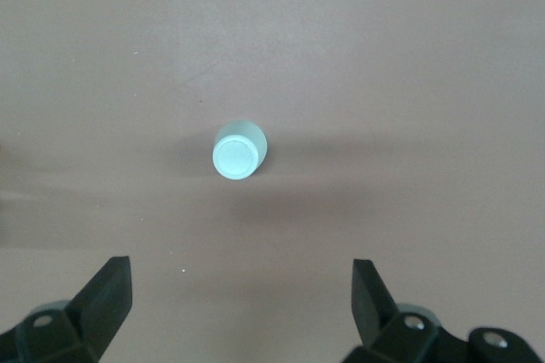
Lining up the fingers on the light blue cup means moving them 22 mm to the left and 9 mm up.
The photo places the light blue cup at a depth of 457 mm.
